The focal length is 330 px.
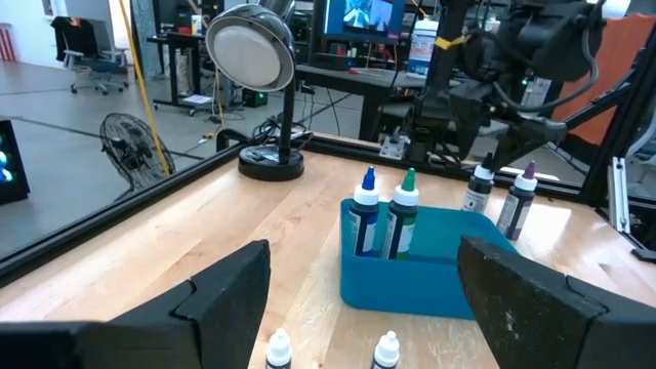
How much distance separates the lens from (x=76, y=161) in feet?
7.61

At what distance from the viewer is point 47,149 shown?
246.5 centimetres

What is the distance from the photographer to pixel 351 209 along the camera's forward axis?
36.6 cm

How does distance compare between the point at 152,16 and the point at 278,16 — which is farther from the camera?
the point at 152,16

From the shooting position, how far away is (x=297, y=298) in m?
0.34

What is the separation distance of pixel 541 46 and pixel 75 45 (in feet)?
16.78

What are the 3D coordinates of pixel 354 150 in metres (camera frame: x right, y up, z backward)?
(0.054, 0.088, -0.766)

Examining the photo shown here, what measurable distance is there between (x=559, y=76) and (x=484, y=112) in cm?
9.6

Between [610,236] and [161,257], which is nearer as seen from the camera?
[161,257]

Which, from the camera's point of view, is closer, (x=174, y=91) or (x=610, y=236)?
(x=610, y=236)

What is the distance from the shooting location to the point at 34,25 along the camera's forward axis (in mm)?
4157

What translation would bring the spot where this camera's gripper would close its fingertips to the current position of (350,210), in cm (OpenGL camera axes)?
(1.1, -0.5, -25.5)

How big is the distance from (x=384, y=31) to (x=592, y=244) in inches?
40.92

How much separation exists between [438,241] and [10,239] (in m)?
1.92

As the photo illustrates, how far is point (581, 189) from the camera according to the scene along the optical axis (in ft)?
2.21

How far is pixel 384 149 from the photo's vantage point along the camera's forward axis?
2.505 feet

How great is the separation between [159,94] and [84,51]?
48.64 inches

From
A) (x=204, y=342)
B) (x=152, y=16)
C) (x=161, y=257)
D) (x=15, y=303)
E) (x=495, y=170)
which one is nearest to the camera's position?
(x=204, y=342)

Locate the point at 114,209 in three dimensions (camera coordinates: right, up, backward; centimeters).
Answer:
(-27.9, -2.8, -42.4)

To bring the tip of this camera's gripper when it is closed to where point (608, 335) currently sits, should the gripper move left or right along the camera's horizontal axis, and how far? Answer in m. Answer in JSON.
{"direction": "right", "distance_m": 0.036}

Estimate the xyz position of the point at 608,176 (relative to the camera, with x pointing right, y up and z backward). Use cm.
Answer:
(52.1, 2.1, -61.6)

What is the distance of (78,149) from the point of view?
2.53m

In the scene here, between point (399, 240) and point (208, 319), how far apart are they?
0.31m

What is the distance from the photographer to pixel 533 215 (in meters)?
0.58

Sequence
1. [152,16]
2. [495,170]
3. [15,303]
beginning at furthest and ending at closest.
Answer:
[152,16] → [495,170] → [15,303]

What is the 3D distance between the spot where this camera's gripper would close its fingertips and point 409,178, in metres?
0.25

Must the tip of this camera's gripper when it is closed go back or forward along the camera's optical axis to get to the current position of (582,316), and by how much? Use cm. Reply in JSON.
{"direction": "back", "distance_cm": 5.0}
